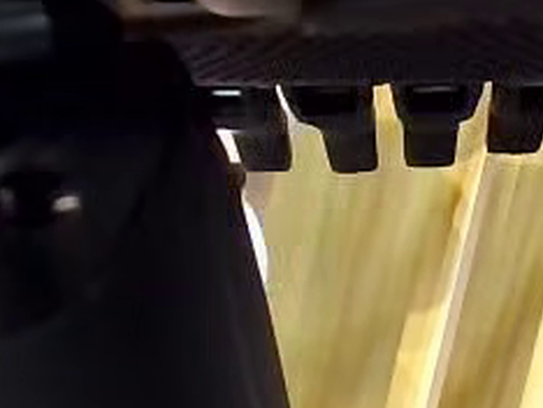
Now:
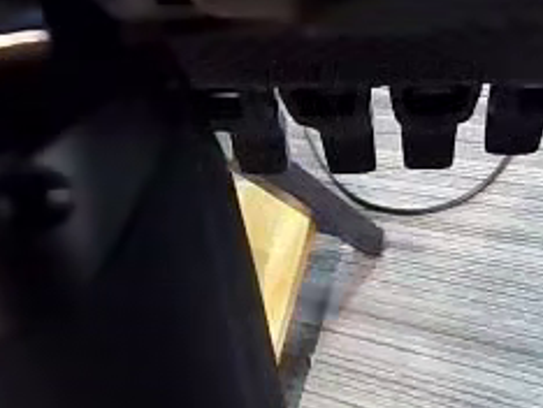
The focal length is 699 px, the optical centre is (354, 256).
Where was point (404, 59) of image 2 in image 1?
on the gripper
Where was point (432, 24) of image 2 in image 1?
on the gripper
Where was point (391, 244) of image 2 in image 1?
out of view
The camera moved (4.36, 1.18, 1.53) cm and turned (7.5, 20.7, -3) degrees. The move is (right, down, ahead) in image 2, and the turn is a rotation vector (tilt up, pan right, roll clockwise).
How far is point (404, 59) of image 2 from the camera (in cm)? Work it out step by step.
Match in image 1: it moves with the camera, so can't triangulate
Depth by eye ≈ 6.5 cm
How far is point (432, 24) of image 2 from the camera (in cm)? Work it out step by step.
Match in image 1: it moves with the camera, so can't triangulate
Depth by eye ≈ 5.9 cm
